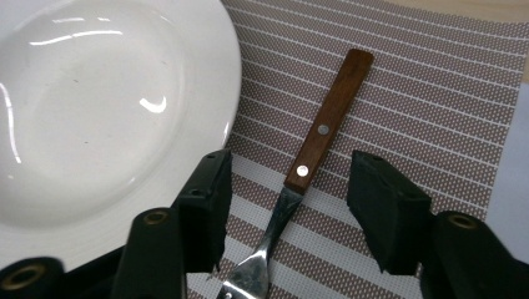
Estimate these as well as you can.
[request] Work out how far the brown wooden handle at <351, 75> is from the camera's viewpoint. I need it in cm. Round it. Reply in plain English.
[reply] The camera is separated from the brown wooden handle at <351, 75> by 17 centimeters.
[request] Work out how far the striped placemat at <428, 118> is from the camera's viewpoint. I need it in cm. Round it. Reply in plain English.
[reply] The camera is separated from the striped placemat at <428, 118> by 16 centimeters.
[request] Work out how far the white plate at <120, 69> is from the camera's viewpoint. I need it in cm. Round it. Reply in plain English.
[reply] The camera is separated from the white plate at <120, 69> by 19 centimeters.
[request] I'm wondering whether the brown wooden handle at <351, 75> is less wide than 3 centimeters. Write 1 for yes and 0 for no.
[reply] 1
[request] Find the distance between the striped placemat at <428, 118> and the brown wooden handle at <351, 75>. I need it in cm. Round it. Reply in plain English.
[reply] From the striped placemat at <428, 118> to the brown wooden handle at <351, 75> it is 5 centimeters.
